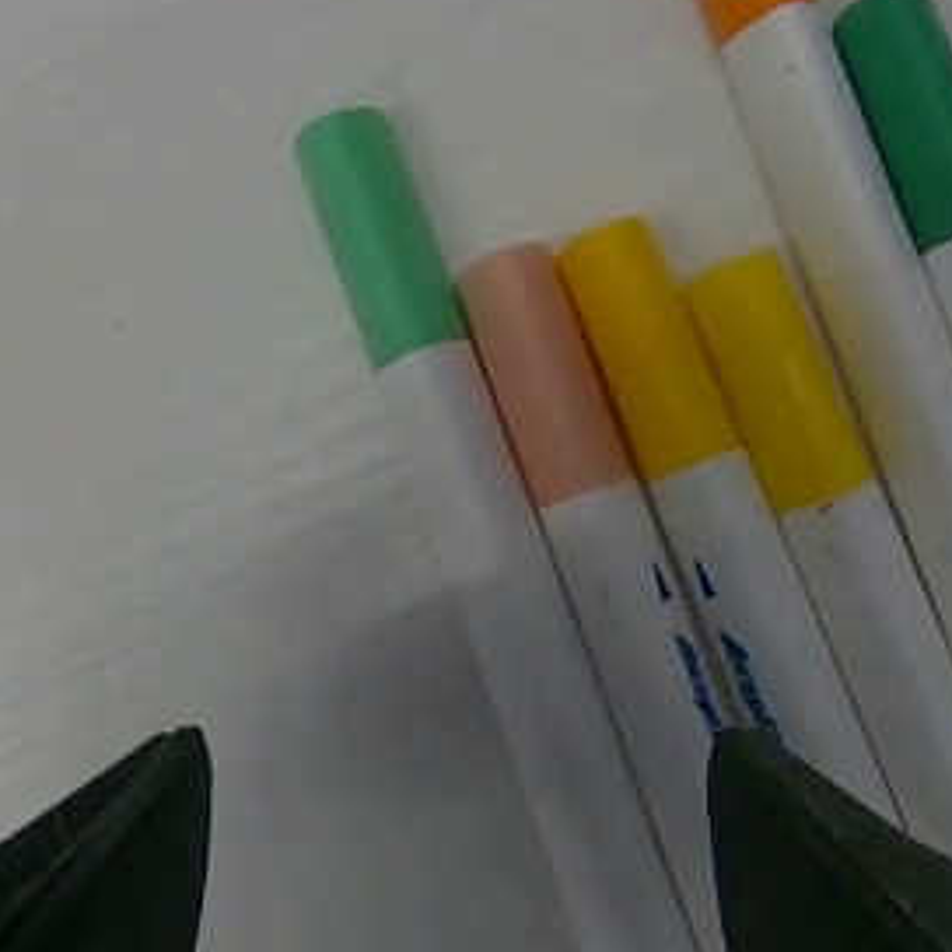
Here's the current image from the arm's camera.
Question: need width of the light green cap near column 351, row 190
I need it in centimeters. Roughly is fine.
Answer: 1 centimeter.

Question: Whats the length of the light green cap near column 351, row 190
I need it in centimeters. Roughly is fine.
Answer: 3 centimeters.

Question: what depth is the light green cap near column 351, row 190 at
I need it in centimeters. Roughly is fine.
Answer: 16 centimeters.

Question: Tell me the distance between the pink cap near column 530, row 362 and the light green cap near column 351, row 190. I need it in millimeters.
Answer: 29 millimeters.

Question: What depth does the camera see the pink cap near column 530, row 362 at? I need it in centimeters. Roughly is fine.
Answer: 16 centimeters.

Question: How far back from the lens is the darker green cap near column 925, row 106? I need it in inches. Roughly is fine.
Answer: 6 inches.

